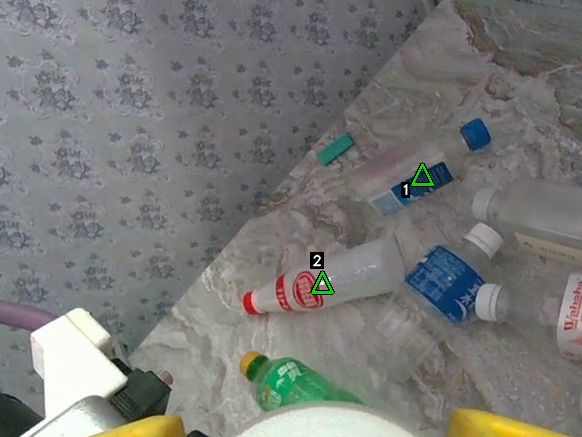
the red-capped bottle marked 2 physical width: 5.1 cm
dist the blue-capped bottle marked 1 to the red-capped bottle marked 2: 15.7 cm
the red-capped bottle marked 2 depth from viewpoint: 52.1 cm
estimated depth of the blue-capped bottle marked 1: 51.8 cm
